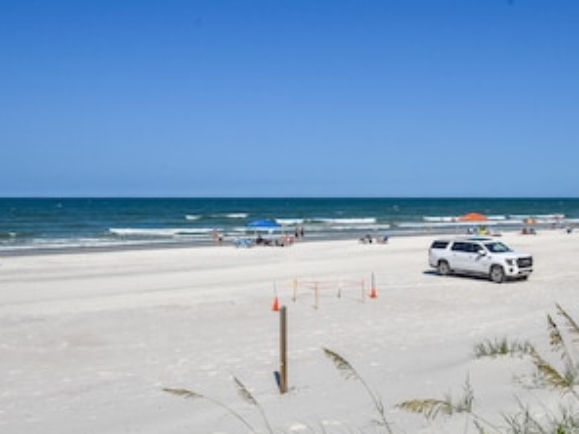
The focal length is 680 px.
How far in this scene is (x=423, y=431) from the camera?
8.51 meters

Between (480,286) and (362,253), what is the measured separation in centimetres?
1924

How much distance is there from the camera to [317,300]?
22.1 metres

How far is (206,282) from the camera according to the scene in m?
29.2

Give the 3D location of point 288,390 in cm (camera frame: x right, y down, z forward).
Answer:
(3, 285, 1142)

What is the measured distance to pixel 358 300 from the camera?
22001mm

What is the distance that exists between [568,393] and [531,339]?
5752 mm

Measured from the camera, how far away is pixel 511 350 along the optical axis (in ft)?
42.7

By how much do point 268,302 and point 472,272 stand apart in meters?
9.61

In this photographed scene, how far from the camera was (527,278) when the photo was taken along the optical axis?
87.2 ft

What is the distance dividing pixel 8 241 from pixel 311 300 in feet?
141

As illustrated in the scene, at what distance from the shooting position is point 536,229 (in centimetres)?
6938

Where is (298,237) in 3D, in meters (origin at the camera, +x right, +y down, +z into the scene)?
(0.98, 1.79, 59.33)

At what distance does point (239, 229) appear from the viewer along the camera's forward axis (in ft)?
230

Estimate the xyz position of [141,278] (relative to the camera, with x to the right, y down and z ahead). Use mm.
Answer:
(-6422, 2738, 31624)

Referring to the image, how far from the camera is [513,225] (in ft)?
246

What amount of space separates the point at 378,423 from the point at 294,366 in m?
4.00
